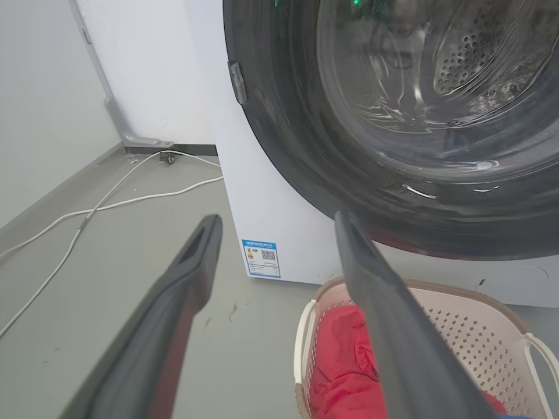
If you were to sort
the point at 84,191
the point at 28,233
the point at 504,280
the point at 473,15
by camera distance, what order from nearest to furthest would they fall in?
the point at 473,15 → the point at 504,280 → the point at 28,233 → the point at 84,191

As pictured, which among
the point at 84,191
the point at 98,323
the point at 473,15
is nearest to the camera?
the point at 473,15

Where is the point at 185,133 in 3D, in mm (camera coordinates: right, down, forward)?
(-374, -302, 1140)

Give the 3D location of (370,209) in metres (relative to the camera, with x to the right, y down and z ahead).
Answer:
(0.126, 0.001, 0.394)

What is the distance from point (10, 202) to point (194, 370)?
73.7 centimetres

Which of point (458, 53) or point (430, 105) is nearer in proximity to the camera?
point (458, 53)

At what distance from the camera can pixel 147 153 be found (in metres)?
1.22

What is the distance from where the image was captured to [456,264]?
0.47 meters

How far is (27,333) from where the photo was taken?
62.4 centimetres

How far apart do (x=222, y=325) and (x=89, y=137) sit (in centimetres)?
87.8

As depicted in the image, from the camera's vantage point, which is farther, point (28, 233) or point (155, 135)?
point (155, 135)

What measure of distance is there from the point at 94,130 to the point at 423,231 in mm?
1147

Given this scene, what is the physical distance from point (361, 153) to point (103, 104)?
108.3 cm

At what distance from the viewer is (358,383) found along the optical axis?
378mm

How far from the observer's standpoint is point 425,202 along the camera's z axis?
369 millimetres

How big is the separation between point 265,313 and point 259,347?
6.9cm

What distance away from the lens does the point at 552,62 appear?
30.7cm

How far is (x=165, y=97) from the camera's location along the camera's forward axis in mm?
1053

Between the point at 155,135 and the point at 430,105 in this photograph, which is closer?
the point at 430,105

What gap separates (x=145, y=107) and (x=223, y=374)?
3.262 ft

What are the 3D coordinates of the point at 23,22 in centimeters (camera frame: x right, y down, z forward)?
(-71.2, -51.9, 75.8)

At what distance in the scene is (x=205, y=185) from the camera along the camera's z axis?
100.7 centimetres

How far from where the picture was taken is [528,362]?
34.3 cm
